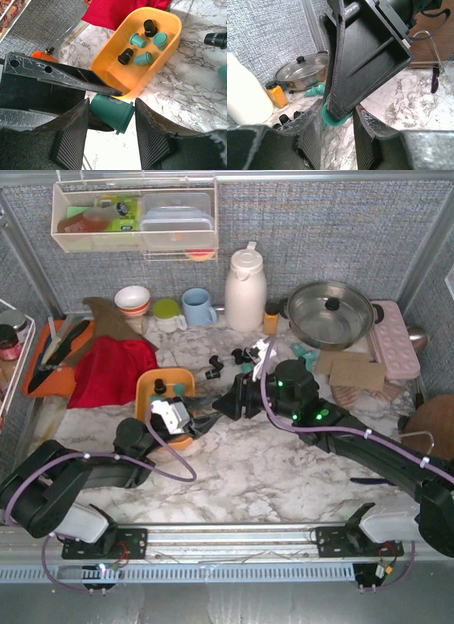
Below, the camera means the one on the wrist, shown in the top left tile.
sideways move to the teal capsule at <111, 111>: right: 0.003 m
